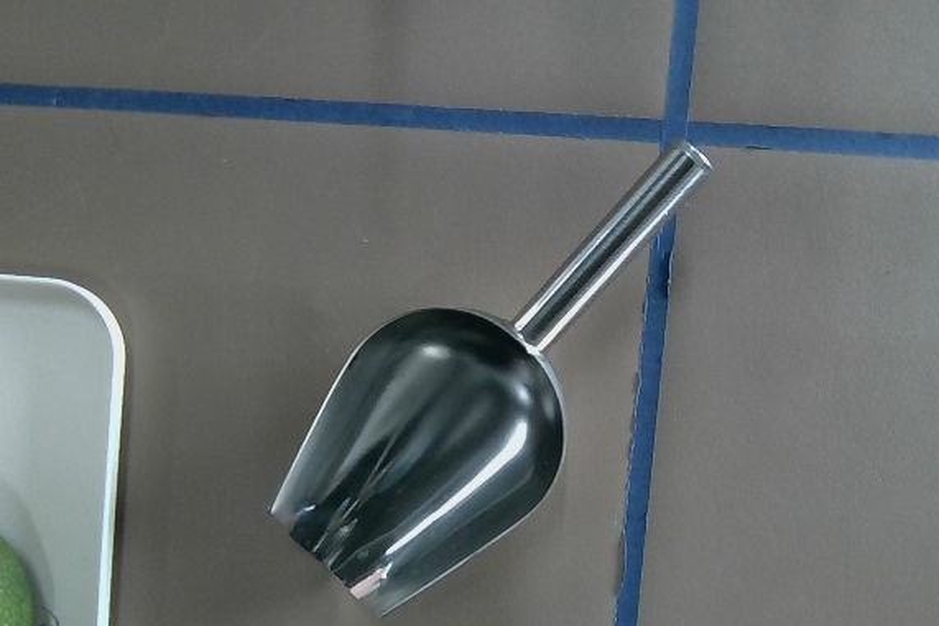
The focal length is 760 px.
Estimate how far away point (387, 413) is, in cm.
31.7
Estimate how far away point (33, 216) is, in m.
0.360
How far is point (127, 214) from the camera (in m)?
0.356
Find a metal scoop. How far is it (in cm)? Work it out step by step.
Position in the image: (433, 447)
Edge pixels: (318, 555), (710, 164)
Apparent size = √((710 - 318)² + (555 - 164)²) = 554 px
True size ≈ 23.2 cm
Distance from the camera = focal length · true size / apparent size = 760 · 23.2 / 554 = 31.8 cm
